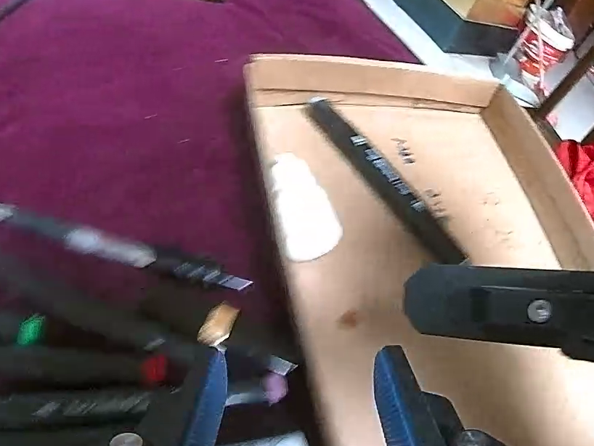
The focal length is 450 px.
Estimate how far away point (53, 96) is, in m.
0.255
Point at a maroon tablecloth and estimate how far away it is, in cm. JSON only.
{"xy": [89, 113], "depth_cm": 25.5}
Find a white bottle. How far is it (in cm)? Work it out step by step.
Pixel: (305, 211)
Edges: (283, 154), (318, 257)
Size in pixels = √((318 − 283)² + (257 − 154)²) = 109 px
True size ≈ 6.0 cm
Distance = focal length × true size ÷ size in pixels = 450 × 6.0 ÷ 109 = 24.8 cm
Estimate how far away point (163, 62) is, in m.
0.297
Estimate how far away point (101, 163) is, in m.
0.239
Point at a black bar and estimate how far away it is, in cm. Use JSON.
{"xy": [387, 179], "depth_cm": 26.0}
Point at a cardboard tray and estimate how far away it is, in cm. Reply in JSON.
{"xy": [521, 142], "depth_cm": 30.9}
